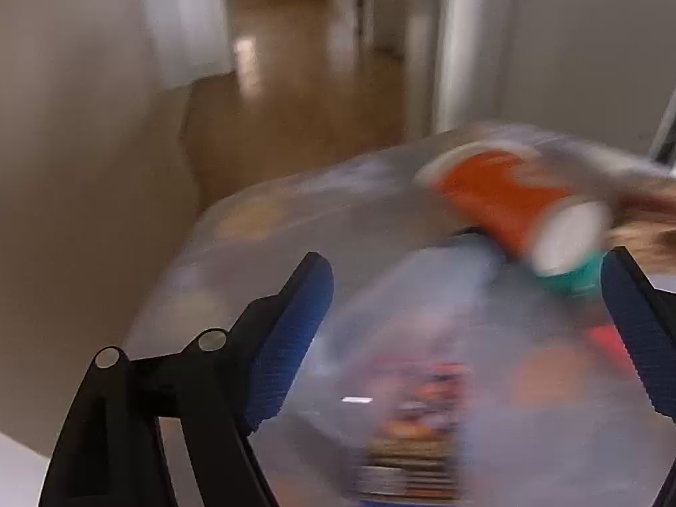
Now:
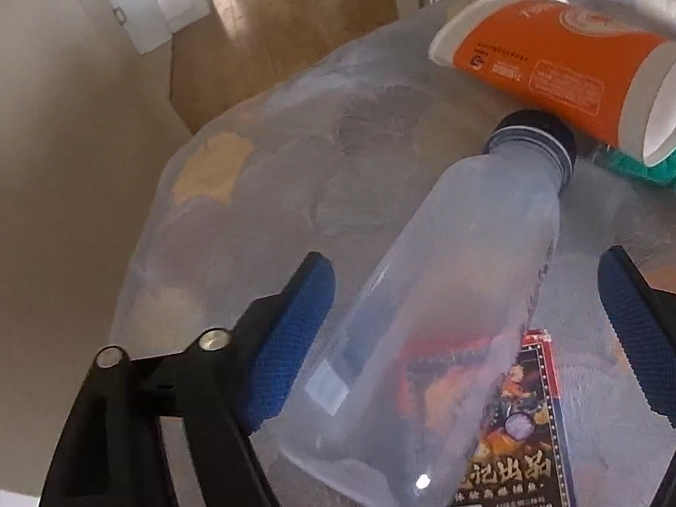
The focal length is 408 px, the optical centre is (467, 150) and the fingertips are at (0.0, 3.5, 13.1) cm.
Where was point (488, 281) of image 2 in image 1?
[429, 328]
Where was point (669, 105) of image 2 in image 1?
[570, 239]
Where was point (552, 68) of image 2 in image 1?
[496, 202]
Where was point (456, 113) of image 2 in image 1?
[430, 221]
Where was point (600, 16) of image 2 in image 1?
[540, 170]
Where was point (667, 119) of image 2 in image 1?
[568, 247]
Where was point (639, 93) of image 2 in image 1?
[546, 228]
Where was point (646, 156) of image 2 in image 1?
[548, 268]
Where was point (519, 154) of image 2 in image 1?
[462, 253]
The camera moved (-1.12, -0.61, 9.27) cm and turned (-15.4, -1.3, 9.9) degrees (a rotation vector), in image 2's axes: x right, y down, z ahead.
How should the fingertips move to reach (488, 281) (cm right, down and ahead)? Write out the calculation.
Match in image 1: (429, 328)
Lens distortion: too large to triangulate
Depth ≈ 11.6 cm
Right of the camera ≈ 0.6 cm
Down from the camera ≈ 3.9 cm
From the fingertips = (right, down, depth) − fingertips = (0.6, 3.9, 11.6) − (0.0, 3.5, 13.1) = (0.6, 0.4, -1.5) cm
Between the fingers? yes
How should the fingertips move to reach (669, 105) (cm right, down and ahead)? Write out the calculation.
Match in image 1: (570, 239)
Lens distortion: too large to triangulate
Depth ≈ 14.8 cm
Right of the camera ≈ 8.1 cm
Down from the camera ≈ -1.8 cm
From the fingertips = (right, down, depth) − fingertips = (8.1, -1.8, 14.8) − (0.0, 3.5, 13.1) = (8.1, -5.3, 1.7) cm
Between the fingers? no
